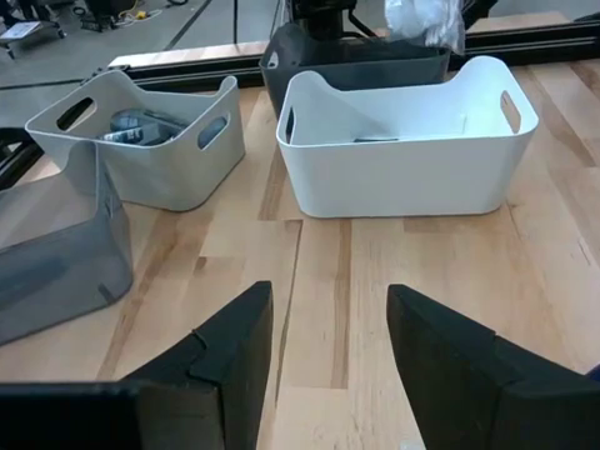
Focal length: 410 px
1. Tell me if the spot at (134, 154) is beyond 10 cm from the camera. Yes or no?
Yes
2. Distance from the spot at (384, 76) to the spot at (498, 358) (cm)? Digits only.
38.1
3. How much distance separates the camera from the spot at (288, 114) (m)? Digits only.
0.365
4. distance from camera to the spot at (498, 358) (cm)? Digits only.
6.6
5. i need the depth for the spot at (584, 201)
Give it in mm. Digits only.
338
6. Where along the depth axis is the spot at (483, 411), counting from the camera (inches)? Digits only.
2.5
